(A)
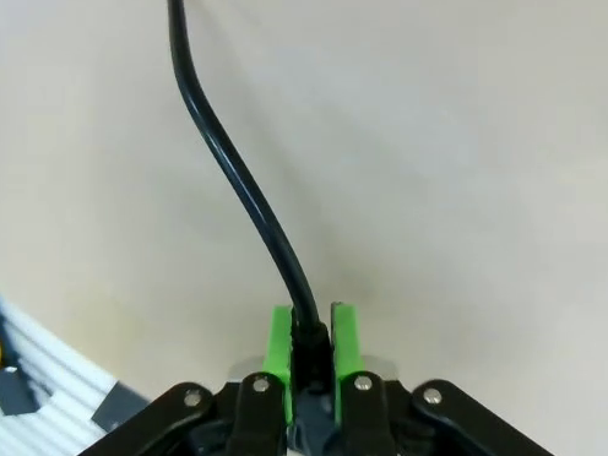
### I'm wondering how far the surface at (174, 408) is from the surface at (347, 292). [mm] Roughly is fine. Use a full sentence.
The distance of the surface at (347, 292) from the surface at (174, 408) is about 134 millimetres.

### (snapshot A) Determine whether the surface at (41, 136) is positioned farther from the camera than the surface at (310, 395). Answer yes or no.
yes

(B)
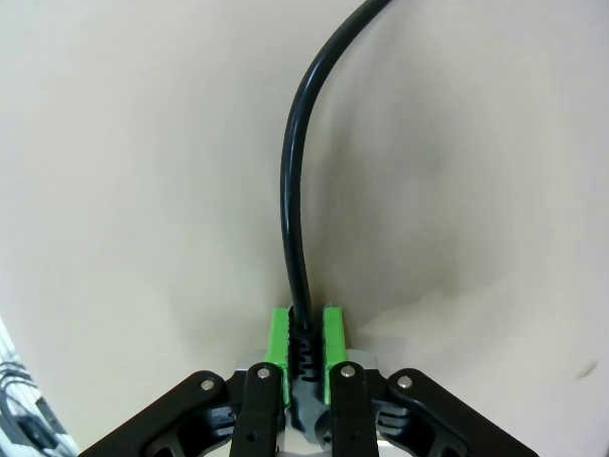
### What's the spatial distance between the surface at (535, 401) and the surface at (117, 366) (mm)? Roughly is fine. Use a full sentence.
The distance separating the surface at (535, 401) and the surface at (117, 366) is roughly 241 millimetres.

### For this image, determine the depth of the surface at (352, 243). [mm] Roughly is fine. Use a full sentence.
In this image, the depth of the surface at (352, 243) is roughly 149 millimetres.

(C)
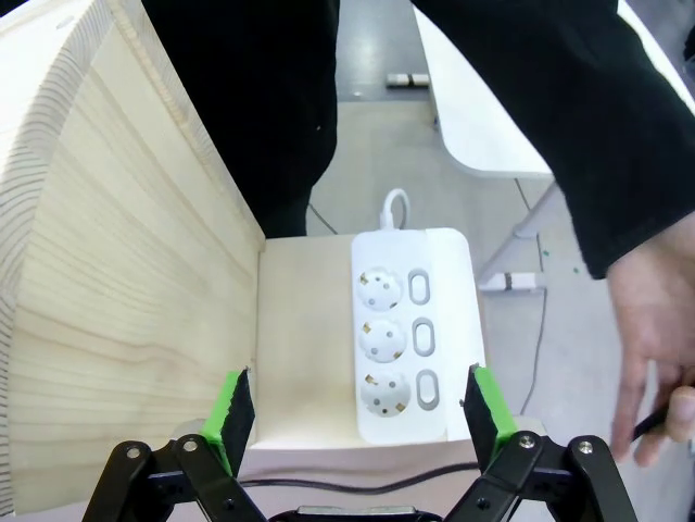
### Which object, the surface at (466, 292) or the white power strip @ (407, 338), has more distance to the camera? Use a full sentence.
Between the surface at (466, 292) and the white power strip @ (407, 338), the more distant from the lens is the surface at (466, 292).

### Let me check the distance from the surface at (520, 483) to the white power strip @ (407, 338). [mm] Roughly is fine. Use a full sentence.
The distance of the surface at (520, 483) from the white power strip @ (407, 338) is about 230 millimetres.

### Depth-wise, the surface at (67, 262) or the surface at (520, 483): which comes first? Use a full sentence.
Of the surface at (67, 262) and the surface at (520, 483), nearest the camera position is the surface at (520, 483).

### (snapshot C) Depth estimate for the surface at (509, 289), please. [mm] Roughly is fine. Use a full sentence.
In camera coordinates, the surface at (509, 289) has a depth of 1320 millimetres.

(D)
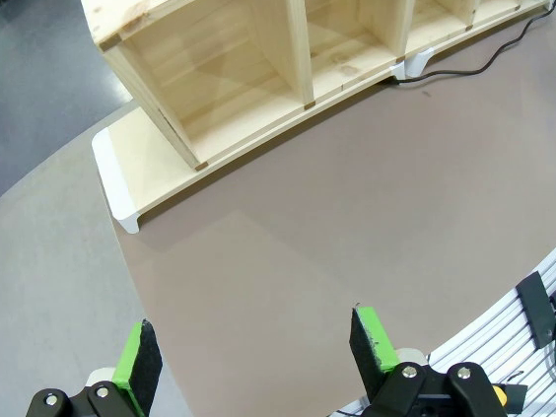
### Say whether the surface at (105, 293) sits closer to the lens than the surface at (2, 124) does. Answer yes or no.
yes

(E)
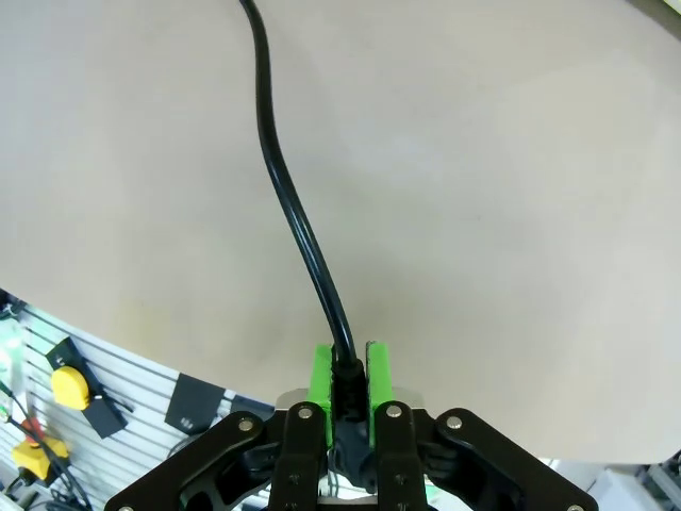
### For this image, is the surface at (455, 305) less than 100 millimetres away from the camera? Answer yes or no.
no

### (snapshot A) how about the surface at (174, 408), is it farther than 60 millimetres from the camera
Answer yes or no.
yes

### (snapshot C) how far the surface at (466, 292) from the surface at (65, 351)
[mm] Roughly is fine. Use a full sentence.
The surface at (466, 292) and the surface at (65, 351) sit about 317 millimetres from each other.

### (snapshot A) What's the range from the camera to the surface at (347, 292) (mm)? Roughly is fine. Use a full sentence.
The depth of the surface at (347, 292) is 217 millimetres.

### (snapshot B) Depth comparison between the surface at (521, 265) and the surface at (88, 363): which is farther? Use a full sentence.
Looking at the surface at (521, 265) and the surface at (88, 363), the one further back is the surface at (88, 363).

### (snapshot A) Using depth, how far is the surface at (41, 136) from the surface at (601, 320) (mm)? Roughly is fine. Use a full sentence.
As the crow flies, the surface at (41, 136) to the surface at (601, 320) is 335 millimetres.

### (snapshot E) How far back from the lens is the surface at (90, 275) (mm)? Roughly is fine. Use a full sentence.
The distance between the camera and the surface at (90, 275) comes out to 263 millimetres.

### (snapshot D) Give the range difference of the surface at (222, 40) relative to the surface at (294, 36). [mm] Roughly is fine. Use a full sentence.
The offset in depth of the surface at (222, 40) relative to the surface at (294, 36) is 153 millimetres.

